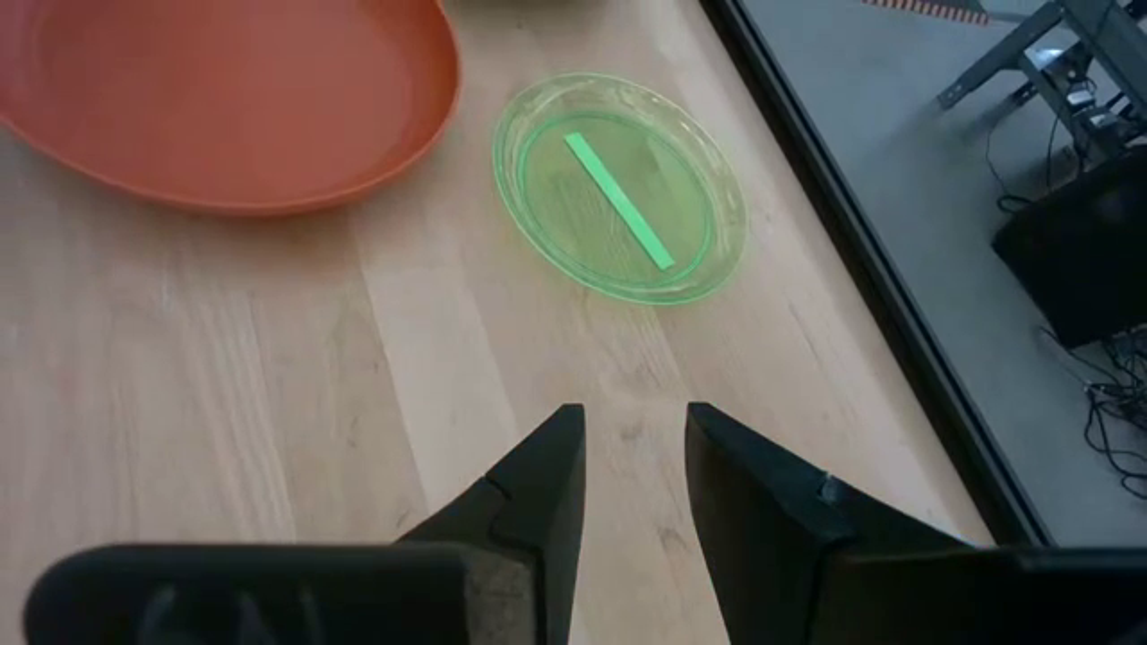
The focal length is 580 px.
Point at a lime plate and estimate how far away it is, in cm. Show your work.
Pixel: (619, 189)
Opposite edges: (497, 127), (741, 249)
Apparent size = sqrt((741 - 497)^2 + (249 - 127)^2) = 273 px
Actual size: about 16.2 cm
Depth = focal length * actual size / apparent size = 580 * 16.2 / 273 = 34.4 cm
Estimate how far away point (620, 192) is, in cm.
34.0
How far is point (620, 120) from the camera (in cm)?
36.6
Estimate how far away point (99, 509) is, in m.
0.194
